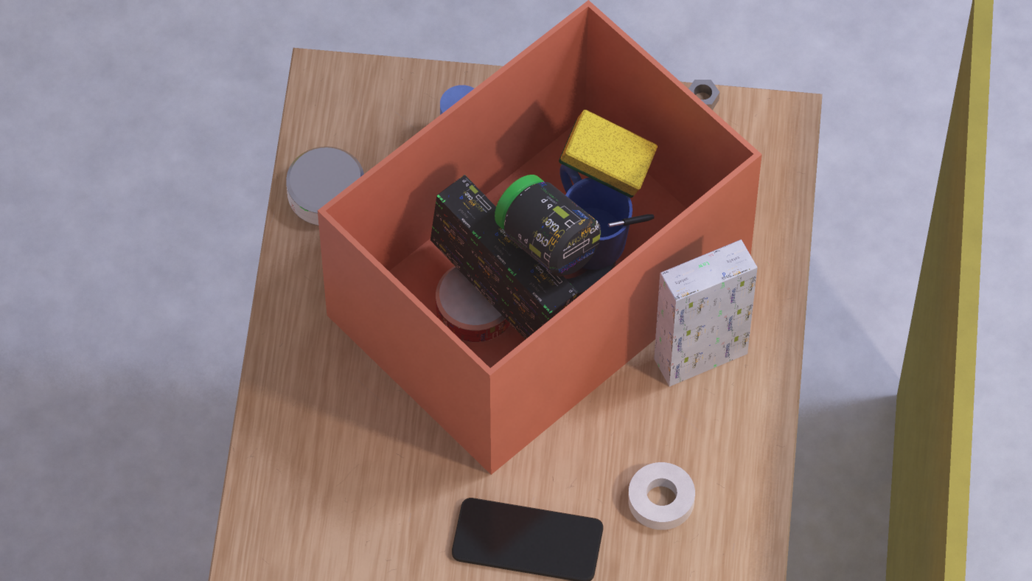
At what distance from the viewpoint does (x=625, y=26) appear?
16.435 feet

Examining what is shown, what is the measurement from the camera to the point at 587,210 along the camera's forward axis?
13.124 feet

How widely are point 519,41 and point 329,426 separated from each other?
119.9 centimetres

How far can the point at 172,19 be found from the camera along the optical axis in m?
5.014

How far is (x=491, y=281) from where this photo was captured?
12.808 ft

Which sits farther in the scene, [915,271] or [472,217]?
[915,271]

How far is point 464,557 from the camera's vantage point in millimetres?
3832

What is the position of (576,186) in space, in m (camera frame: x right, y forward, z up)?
(0.064, 3.933, 0.110)

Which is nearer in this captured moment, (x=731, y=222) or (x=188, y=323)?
(x=731, y=222)

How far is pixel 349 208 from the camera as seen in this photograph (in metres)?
3.827

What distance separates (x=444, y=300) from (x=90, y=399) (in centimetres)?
92.0

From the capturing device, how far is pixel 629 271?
3779mm

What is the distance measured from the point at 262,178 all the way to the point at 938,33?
93.1 cm

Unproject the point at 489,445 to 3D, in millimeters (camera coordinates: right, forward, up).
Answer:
(-28, 3834, -160)

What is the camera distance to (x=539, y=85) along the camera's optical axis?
3.958 metres

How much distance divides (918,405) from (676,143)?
51.0 cm
